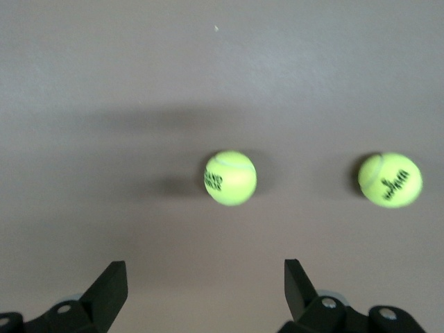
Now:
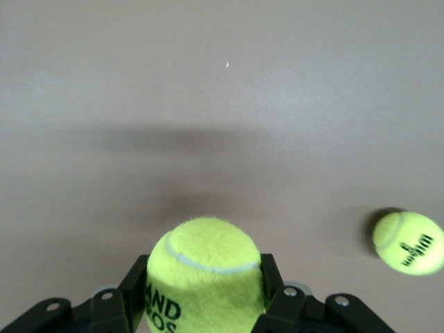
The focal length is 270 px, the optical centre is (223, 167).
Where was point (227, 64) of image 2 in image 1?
[216, 28]
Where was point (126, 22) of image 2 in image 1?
out of view
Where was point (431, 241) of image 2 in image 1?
[407, 176]
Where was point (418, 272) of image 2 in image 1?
[397, 205]
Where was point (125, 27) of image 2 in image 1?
out of view
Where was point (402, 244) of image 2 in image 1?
[382, 179]
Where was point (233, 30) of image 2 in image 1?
out of view
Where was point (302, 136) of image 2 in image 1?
[291, 92]
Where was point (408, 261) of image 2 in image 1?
[388, 194]
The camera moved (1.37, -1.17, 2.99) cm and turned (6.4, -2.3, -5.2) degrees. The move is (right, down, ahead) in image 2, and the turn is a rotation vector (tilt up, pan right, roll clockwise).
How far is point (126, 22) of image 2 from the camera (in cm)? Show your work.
Same point in image 1: out of view, so can't triangulate
Estimated depth ≈ 31.4 cm
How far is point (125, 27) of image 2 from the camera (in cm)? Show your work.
Same point in image 1: out of view, so can't triangulate
Estimated depth ≈ 31.5 cm
